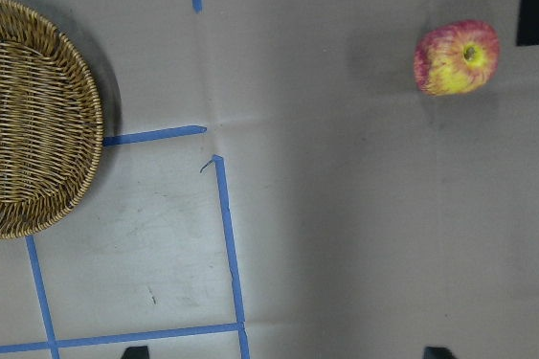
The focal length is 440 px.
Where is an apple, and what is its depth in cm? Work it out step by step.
Position in the image: (458, 55)
Edge pixels: (453, 23), (459, 92)
Apparent size = √((459 − 453)² + (92 − 23)²) = 69 px
Actual size ≈ 6.3 cm
Distance = focal length × actual size ÷ apparent size = 440 × 6.3 ÷ 69 = 40.2 cm
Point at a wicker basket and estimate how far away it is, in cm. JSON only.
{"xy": [4, 65], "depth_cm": 47.8}
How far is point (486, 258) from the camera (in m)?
0.50
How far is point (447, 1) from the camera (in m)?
0.45
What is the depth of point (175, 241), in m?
0.51
